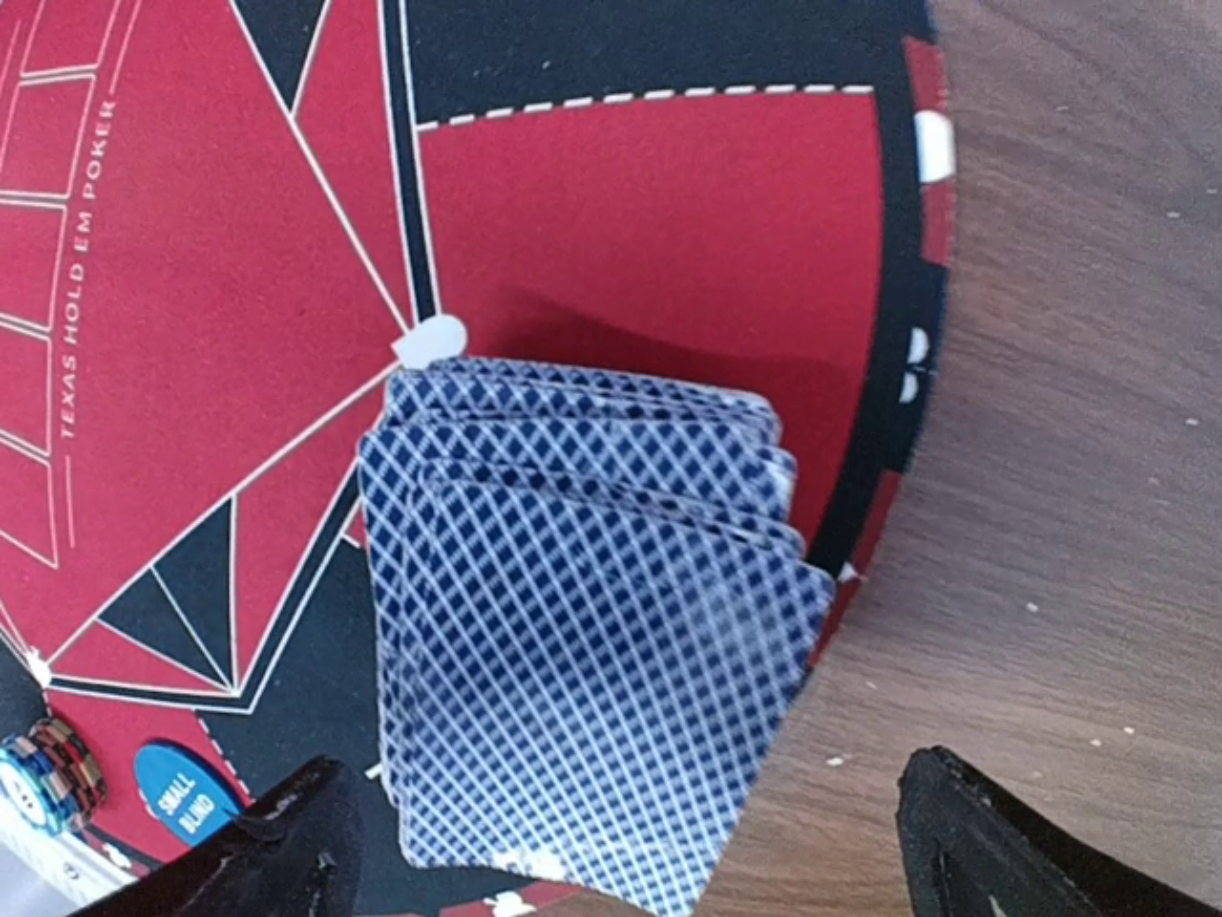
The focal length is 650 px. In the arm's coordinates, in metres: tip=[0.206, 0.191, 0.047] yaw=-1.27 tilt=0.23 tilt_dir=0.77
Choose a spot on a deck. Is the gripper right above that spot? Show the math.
Deck: at (573, 652)
Going straight down, the gripper lands at: (635, 767)
Offset right in the image ≈ -0.009 m
Offset up in the image ≈ 0.022 m
Image right, in the arm's axes = (cos(yaw), sin(yaw)) = (cos(-1.27), sin(-1.27)) = (0.296, -0.955)
Image up, in the arm's axes = (-sin(yaw), cos(yaw)) = (0.955, 0.296)
Move = offset right × image right + offset up × image up = -0.009 × (0.296, -0.955) + 0.022 × (0.955, 0.296) = (0.018, 0.015) m
Target = tip + move = (0.206, 0.191) + (0.018, 0.015) = (0.224, 0.206) m
Distance to move = √(0.018² + 0.015²) = 0.023 m
Lined up (within 0.02 m)? 0.023 ≥ 0.02, so no
